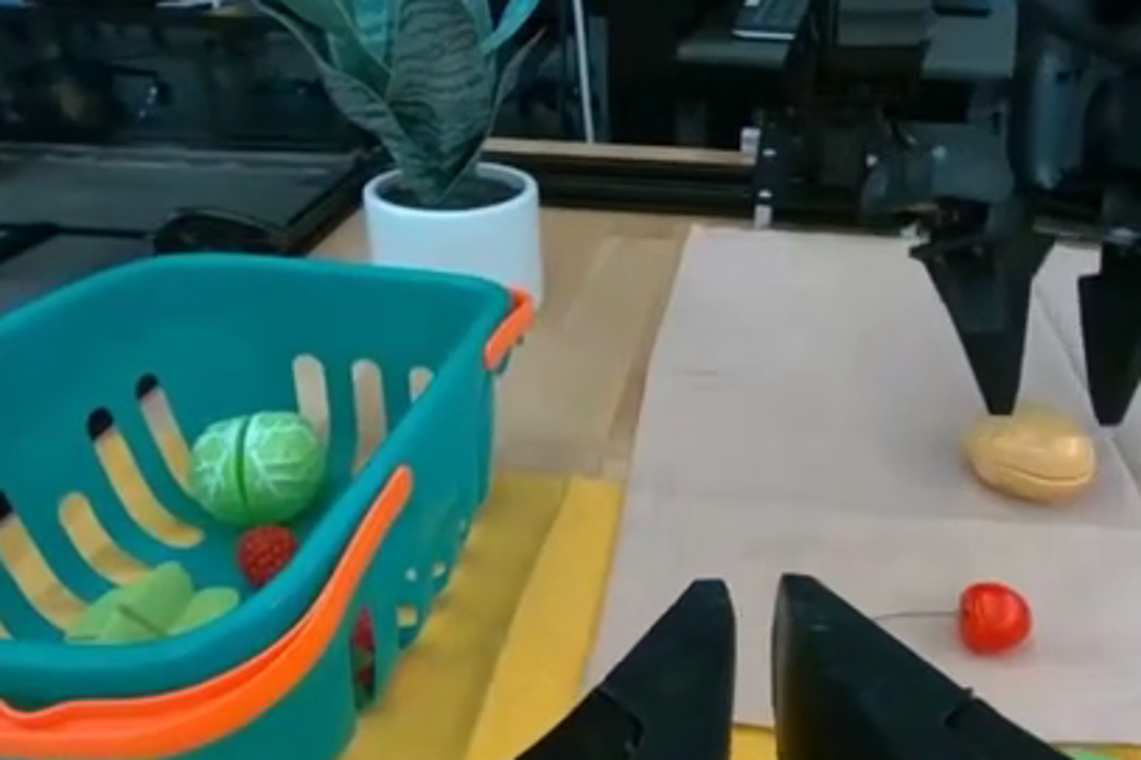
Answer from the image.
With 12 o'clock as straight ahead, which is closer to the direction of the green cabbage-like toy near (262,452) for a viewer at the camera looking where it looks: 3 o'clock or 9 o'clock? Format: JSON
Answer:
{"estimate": "9 o'clock"}
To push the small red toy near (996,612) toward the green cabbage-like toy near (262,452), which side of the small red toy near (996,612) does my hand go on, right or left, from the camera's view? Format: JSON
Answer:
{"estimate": "right"}
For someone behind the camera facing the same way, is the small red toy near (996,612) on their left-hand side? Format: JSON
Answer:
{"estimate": "no"}
